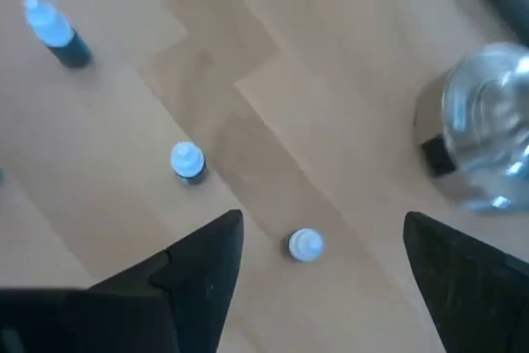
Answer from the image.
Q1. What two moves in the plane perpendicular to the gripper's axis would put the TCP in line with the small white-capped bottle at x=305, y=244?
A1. left by 0.5cm, then down by 4.3cm

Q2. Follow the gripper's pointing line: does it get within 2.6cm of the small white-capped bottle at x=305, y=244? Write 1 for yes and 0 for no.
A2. 0

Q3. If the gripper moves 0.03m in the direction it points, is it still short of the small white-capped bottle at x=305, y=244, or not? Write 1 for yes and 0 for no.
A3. 1

